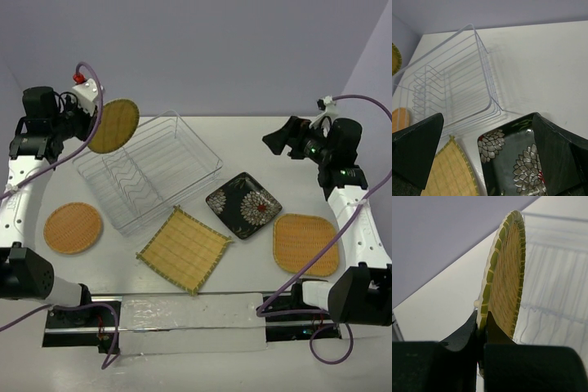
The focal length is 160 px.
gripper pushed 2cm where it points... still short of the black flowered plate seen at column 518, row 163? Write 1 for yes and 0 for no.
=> 1
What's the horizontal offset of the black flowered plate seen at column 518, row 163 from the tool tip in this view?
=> Right: 6.6cm
